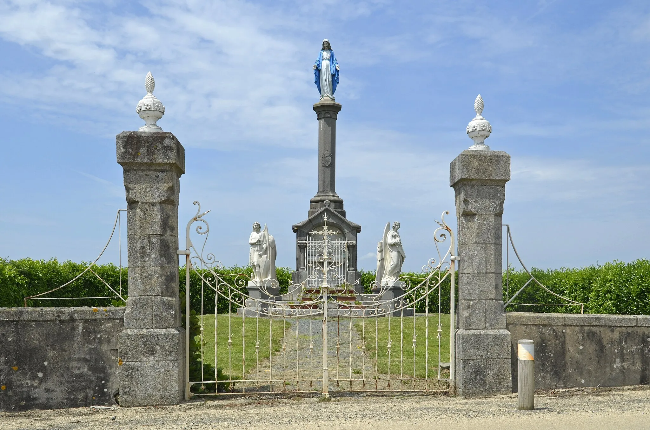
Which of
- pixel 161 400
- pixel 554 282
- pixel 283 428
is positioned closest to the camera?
pixel 283 428

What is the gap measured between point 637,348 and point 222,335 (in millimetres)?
7944

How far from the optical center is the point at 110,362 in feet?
20.1

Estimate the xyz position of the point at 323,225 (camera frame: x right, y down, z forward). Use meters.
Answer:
(-0.05, 0.34, 17.98)

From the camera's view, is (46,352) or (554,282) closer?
(46,352)

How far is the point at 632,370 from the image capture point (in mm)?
6703

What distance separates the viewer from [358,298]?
54.2 ft

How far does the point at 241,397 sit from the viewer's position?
642 centimetres

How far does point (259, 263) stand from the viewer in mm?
16625

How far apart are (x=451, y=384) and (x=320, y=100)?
13.8 meters

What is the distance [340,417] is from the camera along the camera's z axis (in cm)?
534

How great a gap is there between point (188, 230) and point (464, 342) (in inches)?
133

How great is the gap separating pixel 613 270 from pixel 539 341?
15.0 ft

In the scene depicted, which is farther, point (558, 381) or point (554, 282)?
point (554, 282)

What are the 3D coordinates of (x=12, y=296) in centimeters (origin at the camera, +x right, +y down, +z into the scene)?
(-607, 158, 1084)

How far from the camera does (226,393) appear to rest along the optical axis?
658 cm

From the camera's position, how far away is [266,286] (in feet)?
54.1

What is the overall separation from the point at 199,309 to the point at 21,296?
8.89m

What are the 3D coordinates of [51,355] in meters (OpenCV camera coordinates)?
(-2.99, 1.54, 6.11)

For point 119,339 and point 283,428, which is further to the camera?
point 119,339

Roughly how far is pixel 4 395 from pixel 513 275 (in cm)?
1391

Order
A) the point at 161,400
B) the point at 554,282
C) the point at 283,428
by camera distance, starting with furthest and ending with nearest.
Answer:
the point at 554,282 > the point at 161,400 > the point at 283,428

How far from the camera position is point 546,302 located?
12.6m
